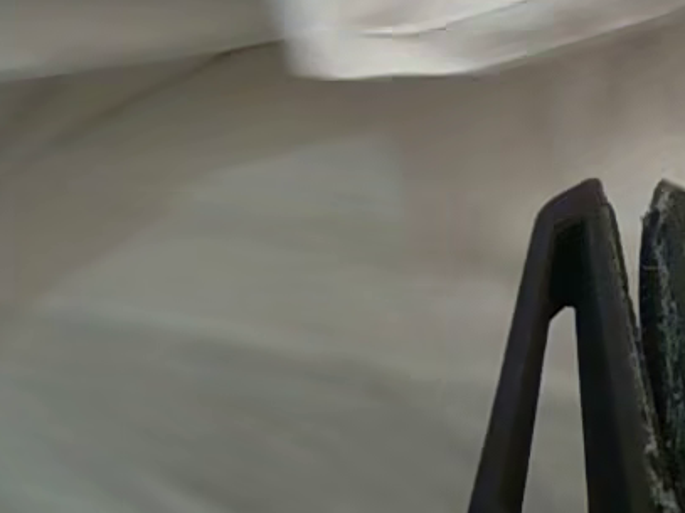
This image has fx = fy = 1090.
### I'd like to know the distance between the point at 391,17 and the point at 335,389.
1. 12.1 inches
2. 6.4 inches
2

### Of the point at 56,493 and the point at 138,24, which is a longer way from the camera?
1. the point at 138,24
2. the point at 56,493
2

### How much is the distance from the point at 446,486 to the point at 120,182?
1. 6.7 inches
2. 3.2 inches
1

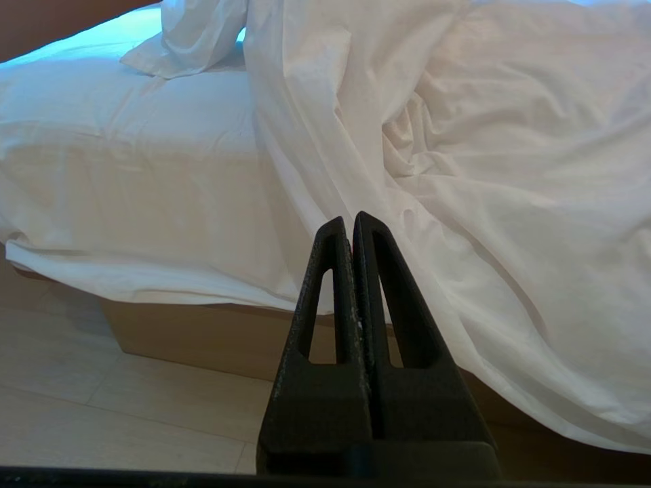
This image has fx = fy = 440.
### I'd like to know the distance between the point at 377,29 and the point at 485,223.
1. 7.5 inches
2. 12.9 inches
1

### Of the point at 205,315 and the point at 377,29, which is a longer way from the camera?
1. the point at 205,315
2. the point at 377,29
1

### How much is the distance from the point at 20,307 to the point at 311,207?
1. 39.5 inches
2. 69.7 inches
1

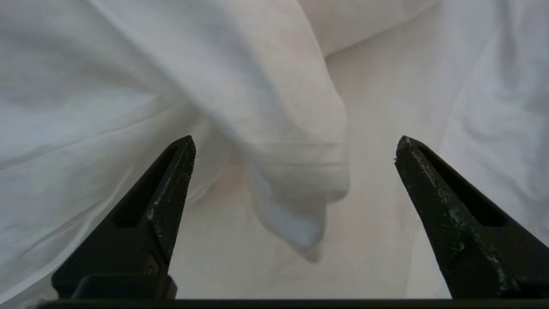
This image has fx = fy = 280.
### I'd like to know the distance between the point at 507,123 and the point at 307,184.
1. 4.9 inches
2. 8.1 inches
2

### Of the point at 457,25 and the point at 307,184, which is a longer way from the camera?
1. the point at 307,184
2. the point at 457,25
2

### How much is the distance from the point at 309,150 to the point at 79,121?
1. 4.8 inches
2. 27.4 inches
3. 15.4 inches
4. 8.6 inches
1

